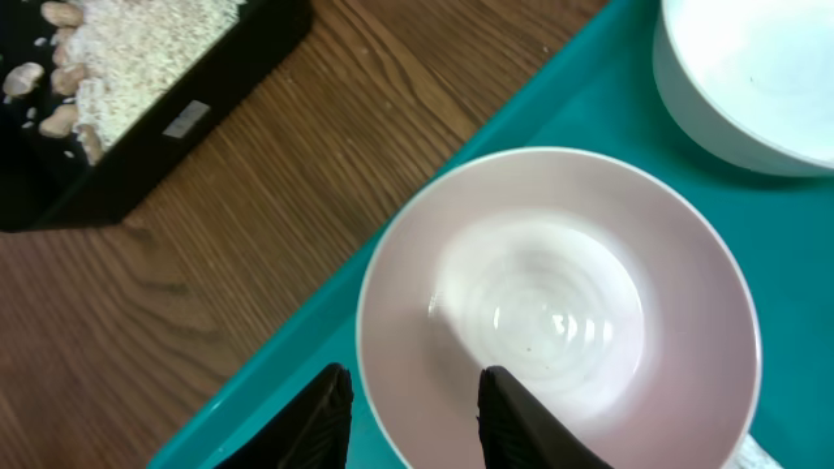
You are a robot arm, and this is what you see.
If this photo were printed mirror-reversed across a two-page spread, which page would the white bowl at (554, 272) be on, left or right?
left
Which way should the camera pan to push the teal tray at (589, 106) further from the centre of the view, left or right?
left
